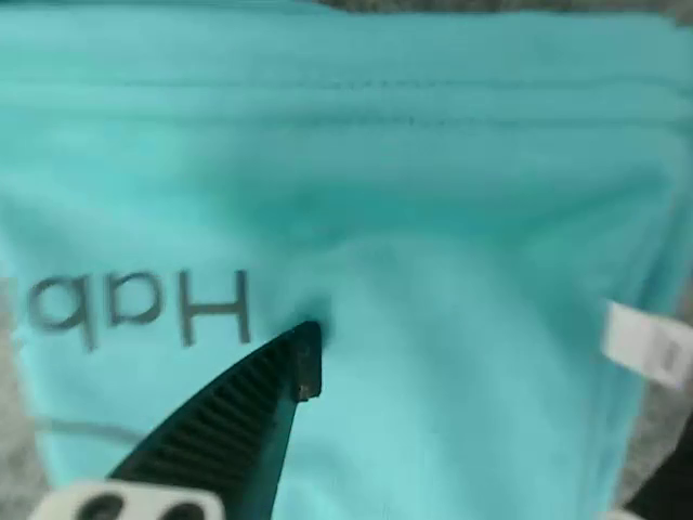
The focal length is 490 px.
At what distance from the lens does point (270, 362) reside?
4.44 inches

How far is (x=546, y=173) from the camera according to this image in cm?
11.3

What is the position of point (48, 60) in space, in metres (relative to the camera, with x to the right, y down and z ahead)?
(-0.066, -0.044, 0.110)

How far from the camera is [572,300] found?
0.12 meters

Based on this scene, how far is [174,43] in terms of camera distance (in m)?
0.11

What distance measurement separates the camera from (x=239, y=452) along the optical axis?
3.49 inches

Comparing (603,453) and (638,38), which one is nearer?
(638,38)

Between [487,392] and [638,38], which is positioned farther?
[487,392]

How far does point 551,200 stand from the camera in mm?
116

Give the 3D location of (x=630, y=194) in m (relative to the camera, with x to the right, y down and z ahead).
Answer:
(0.066, -0.014, 0.113)

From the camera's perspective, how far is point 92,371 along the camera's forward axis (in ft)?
0.46

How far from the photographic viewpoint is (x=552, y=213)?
117 mm

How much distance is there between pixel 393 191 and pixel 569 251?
0.05m

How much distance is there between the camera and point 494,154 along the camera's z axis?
11.2 cm

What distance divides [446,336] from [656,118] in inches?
2.73

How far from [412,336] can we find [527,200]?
0.04 m

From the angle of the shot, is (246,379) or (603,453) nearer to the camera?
(246,379)

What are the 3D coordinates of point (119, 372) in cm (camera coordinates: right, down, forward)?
(-6.4, 3.3, 14.1)

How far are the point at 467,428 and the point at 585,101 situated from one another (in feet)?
0.30

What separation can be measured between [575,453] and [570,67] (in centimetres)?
10.6
